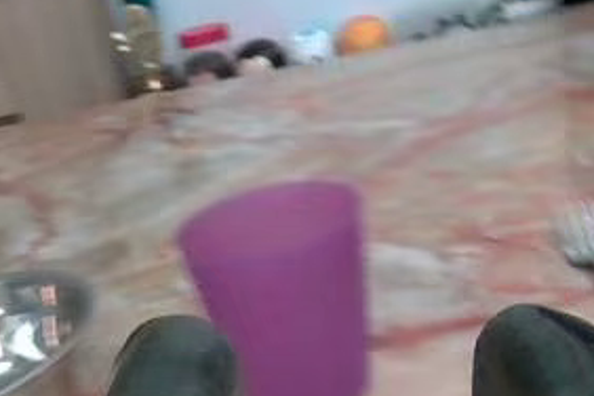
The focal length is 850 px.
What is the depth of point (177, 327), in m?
0.096
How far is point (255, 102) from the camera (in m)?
0.905
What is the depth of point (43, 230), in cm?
65.1
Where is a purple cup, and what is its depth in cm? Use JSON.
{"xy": [306, 285], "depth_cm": 30.9}
